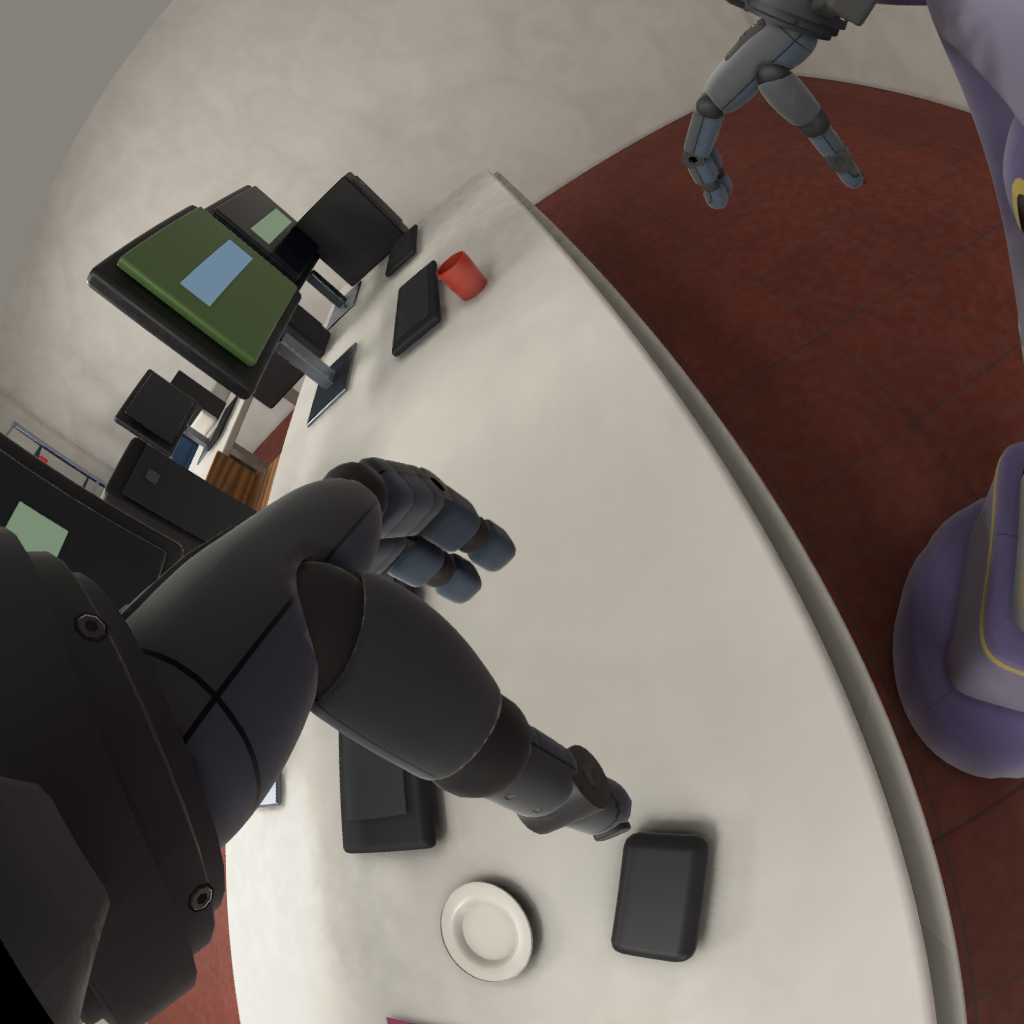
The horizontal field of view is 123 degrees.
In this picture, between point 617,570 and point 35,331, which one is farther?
point 35,331

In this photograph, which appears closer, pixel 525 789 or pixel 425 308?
pixel 525 789

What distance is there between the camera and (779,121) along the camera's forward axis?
194.9 centimetres

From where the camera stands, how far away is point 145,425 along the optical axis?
82.79 inches

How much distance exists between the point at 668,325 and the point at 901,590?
1.276 metres

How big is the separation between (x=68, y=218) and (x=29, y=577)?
198.33 inches

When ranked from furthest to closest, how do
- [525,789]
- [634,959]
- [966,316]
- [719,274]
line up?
1. [719,274]
2. [966,316]
3. [634,959]
4. [525,789]

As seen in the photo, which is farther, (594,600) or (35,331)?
(35,331)

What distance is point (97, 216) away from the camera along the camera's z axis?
234.9 centimetres

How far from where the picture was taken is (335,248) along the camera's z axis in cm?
180.8

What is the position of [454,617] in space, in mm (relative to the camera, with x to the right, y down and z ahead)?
(-69, 127, 563)

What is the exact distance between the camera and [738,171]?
6.296 ft

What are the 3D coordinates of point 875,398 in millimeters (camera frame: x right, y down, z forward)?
(1016, -317, 1035)

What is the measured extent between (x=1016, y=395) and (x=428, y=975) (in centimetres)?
170.3

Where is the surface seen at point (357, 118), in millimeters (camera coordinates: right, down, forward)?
(-1120, -2853, 2496)

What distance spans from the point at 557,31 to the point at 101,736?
4094 mm

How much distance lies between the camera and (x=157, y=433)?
7.095 ft

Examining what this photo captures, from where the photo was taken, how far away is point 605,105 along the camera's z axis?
2654mm

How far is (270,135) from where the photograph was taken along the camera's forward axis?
2.418m

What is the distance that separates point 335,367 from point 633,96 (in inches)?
132.12

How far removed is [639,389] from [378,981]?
79.3 cm

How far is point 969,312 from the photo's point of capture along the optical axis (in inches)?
35.15

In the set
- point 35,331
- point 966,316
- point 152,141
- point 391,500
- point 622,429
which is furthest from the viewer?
point 35,331
